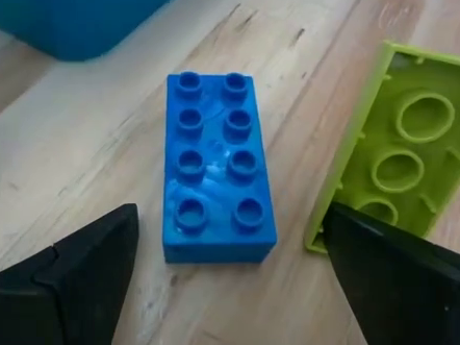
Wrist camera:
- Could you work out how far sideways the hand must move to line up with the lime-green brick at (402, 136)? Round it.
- Right by 4 centimetres
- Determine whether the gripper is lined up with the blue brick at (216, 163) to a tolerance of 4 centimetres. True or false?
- True
